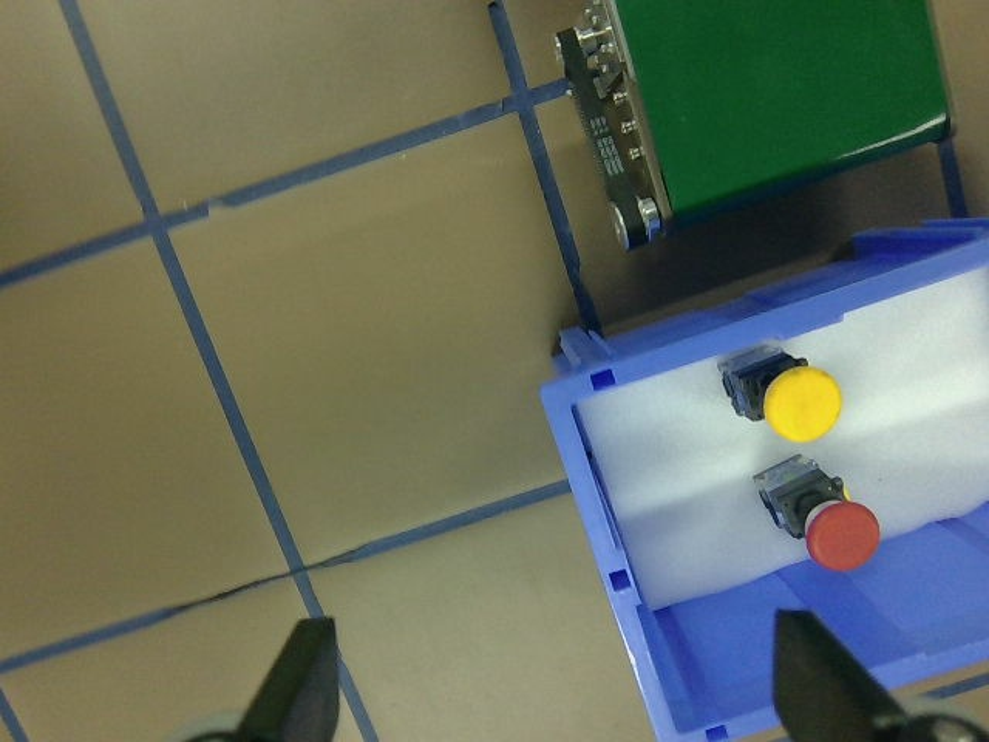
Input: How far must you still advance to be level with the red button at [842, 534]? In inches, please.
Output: 8.6
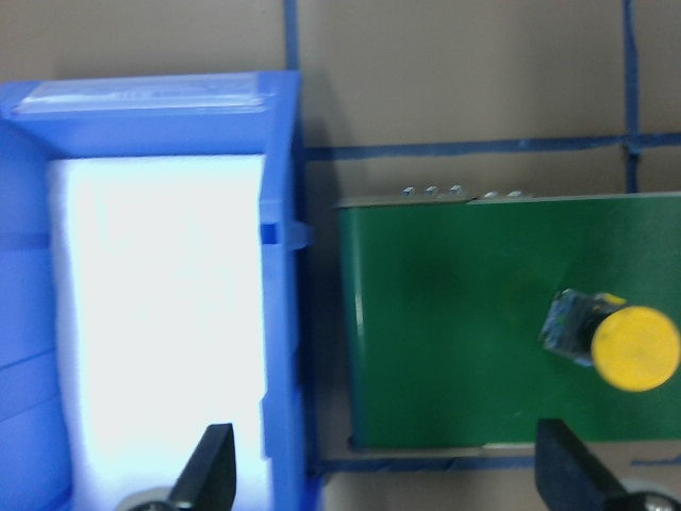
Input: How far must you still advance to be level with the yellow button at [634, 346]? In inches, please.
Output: 3.1
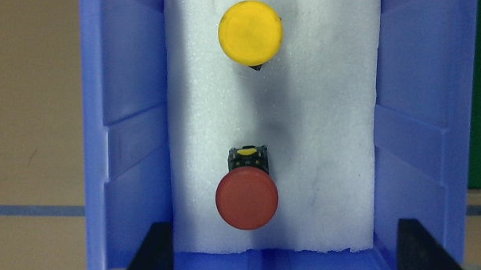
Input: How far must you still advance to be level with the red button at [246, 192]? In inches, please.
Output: 2.5
